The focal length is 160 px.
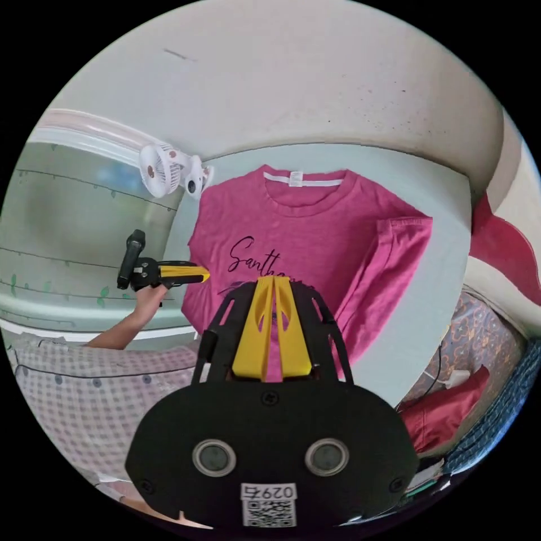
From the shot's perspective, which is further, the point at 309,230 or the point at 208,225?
the point at 208,225

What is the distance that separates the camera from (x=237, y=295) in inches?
3.80

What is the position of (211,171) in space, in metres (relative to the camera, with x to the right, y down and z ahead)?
(-0.244, -0.406, 0.516)

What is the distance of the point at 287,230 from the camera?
1.135 feet

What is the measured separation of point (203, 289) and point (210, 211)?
0.265m

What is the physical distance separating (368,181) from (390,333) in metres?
0.305

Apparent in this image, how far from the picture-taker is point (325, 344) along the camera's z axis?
67 mm

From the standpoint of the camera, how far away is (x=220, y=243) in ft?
1.489

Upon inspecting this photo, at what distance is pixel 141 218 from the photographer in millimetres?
580

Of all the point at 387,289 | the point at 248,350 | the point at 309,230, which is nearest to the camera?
the point at 248,350

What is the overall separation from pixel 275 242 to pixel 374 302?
0.802 ft

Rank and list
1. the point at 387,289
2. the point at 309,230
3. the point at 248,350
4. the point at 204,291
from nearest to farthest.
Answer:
1. the point at 248,350
2. the point at 387,289
3. the point at 309,230
4. the point at 204,291

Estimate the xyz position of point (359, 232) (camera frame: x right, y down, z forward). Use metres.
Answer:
(0.168, -0.080, 0.269)

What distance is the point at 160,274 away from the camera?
321 millimetres

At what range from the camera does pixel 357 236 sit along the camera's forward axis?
0.271 meters

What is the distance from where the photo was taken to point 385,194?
239 mm

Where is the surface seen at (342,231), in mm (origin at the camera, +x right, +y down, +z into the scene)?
(139, -84, 287)

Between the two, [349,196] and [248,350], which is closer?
[248,350]

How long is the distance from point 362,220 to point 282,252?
183 millimetres

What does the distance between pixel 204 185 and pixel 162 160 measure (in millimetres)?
199

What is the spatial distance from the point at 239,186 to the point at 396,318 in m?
0.509

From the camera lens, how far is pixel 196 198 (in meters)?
0.559

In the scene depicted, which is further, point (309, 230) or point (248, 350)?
point (309, 230)
